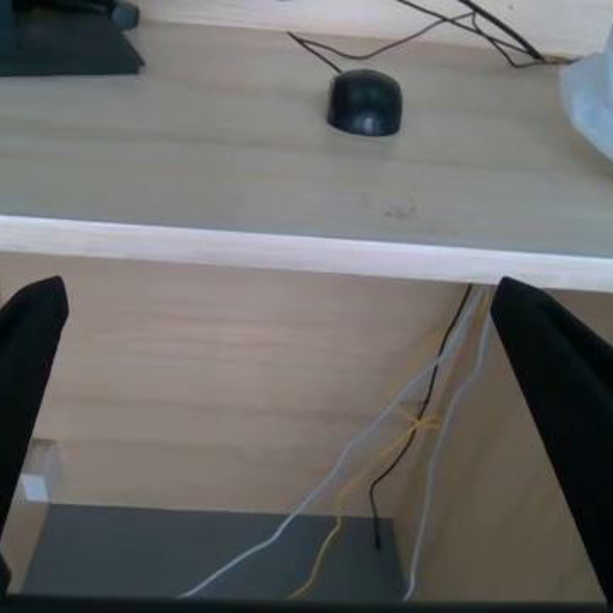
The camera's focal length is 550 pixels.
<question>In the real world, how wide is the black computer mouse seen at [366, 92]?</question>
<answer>~4.8 centimeters</answer>
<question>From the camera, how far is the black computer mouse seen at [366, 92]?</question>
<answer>~36.4 centimeters</answer>
